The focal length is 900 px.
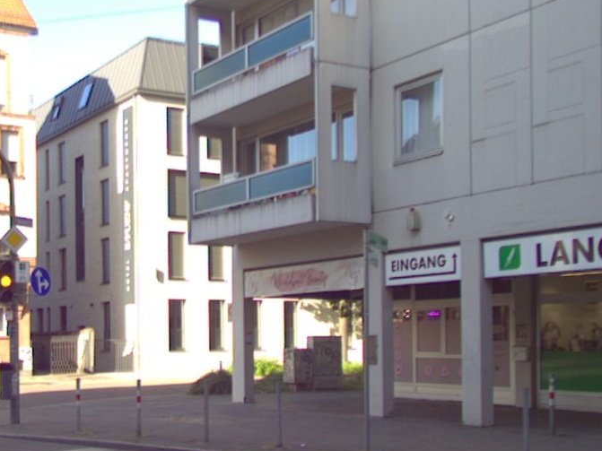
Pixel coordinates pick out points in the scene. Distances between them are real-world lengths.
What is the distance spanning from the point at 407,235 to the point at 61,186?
36821 millimetres

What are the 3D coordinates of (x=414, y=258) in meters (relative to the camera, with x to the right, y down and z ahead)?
(2.01, 0.62, 17.69)

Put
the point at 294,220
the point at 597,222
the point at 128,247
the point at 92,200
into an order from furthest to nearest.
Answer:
the point at 92,200 → the point at 128,247 → the point at 294,220 → the point at 597,222

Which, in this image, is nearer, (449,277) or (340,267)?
(449,277)

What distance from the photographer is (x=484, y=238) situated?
644 inches

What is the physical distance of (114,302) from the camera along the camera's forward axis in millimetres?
44938

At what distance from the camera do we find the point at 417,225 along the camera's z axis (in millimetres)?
17472

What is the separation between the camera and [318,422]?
17.4 metres

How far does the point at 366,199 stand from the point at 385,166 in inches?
27.0

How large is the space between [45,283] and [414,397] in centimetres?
1041

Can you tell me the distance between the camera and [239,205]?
19.7 meters

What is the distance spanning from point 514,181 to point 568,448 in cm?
445

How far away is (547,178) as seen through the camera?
1560 cm

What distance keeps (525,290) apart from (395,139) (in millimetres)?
4996

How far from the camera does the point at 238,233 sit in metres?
19.5

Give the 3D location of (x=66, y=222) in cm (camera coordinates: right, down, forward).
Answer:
(-1319, -30, 4995)

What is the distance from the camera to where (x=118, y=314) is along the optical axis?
44.4 metres

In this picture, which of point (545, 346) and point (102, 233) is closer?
point (545, 346)

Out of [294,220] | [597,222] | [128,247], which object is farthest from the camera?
[128,247]

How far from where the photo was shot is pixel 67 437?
1467 cm

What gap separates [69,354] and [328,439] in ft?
99.3

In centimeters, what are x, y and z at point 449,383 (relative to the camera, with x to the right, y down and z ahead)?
(342, 367, 2240)
